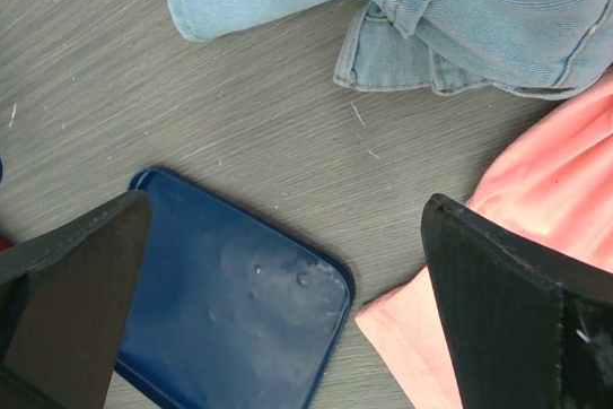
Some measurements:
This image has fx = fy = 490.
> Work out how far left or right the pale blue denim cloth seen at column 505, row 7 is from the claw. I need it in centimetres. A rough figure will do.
9 centimetres to the right, roughly.
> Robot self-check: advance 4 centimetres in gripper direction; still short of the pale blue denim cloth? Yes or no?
Yes
